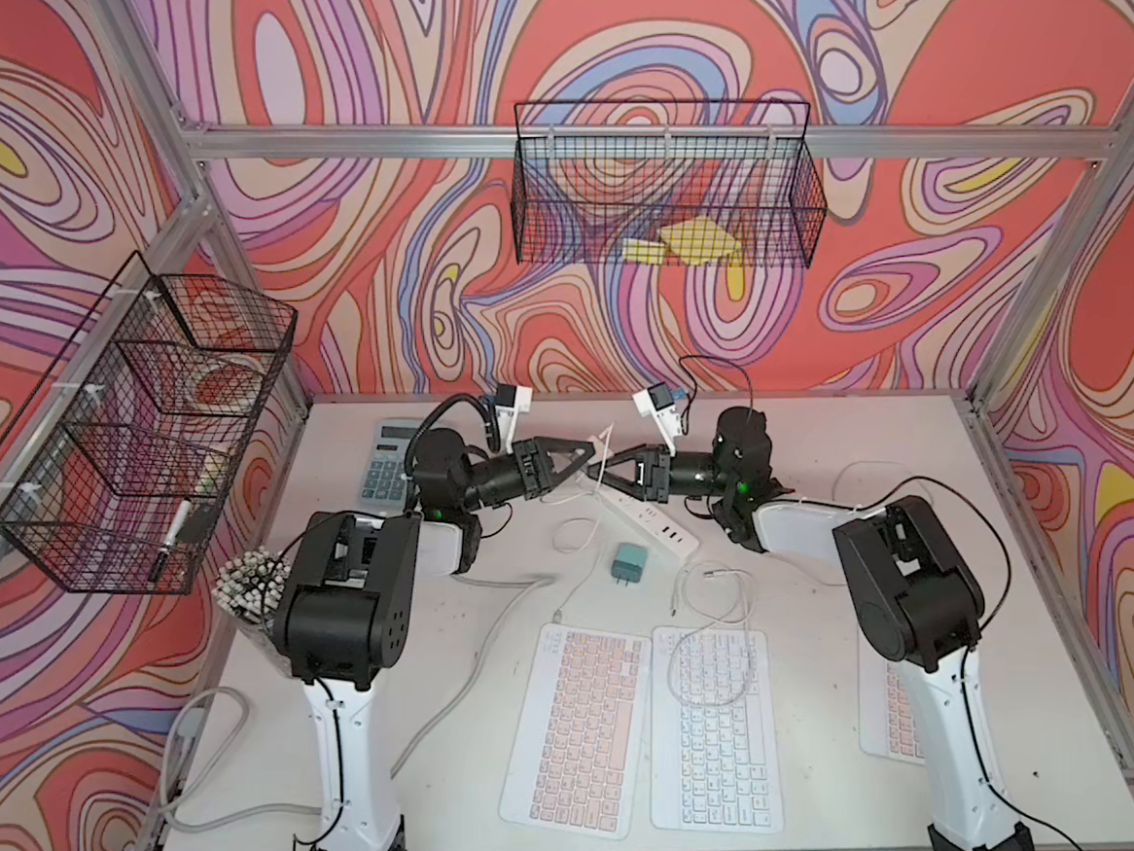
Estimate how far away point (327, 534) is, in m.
0.605
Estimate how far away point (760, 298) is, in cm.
113.4
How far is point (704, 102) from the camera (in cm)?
90.9
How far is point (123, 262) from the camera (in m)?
0.779
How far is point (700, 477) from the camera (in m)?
0.882
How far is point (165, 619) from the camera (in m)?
0.903
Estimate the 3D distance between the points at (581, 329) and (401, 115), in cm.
40.9
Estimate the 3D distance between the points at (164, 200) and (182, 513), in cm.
43.1
